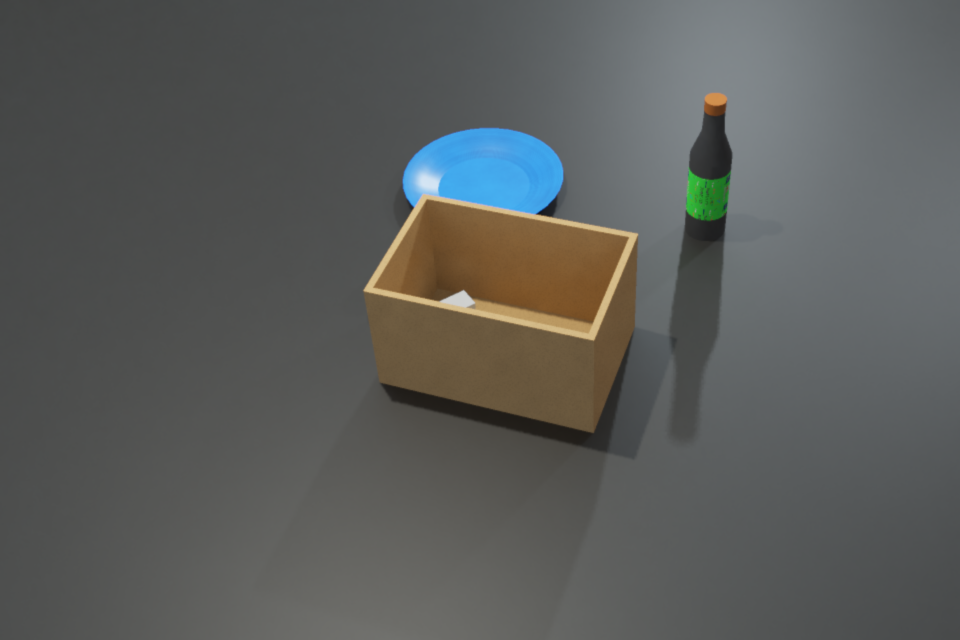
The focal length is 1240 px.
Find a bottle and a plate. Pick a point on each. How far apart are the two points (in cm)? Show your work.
Bottle: at (709, 174), depth ≈ 175.3 cm
Plate: at (486, 170), depth ≈ 198.6 cm
Difference across the image ≈ 31.5 cm
Depth difference = 198.6 - 175.3 = 23.3 cm
Straight-line distance = sqrt(difference across the image^2 + depth difference^2) = sqrt(31.5^2 + 23.3^2) = 39.2 cm
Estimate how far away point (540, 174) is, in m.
1.96
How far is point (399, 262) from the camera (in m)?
1.63
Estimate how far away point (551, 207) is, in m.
1.92
